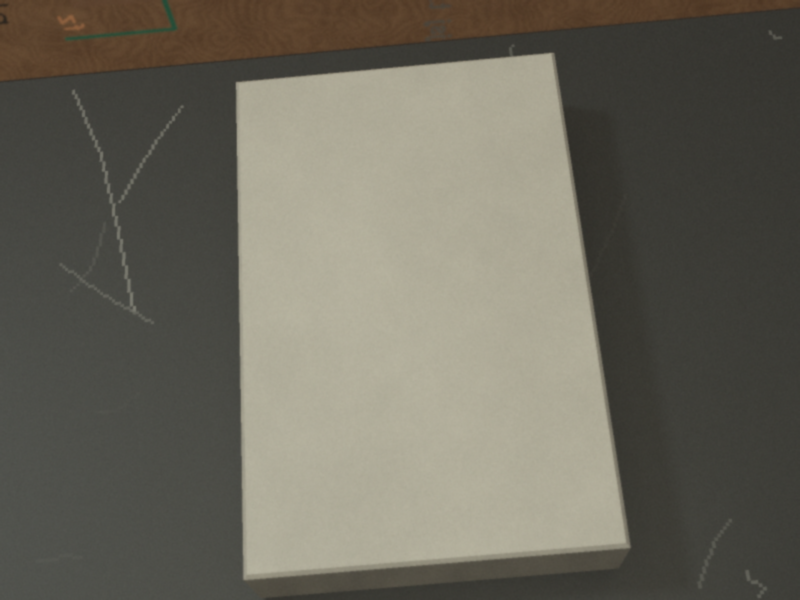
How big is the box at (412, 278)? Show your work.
Physical size ~ 11.5 cm
Edge pixels: (395, 67), (438, 582)
Size in the image = sqrt((438 - 395)**2 + (582 - 67)**2) = 517 px
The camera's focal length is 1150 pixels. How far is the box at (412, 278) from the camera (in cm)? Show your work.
Depth = focal length * physical size / size in the image = 1150 * 11.5 / 517 = 25.6 cm
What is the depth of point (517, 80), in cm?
26.1
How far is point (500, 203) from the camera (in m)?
0.248
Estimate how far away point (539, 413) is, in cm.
22.8
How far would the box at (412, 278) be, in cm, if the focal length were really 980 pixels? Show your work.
Depth = focal length * physical size / size in the image = 980 * 11.5 / 517 = 21.8 cm
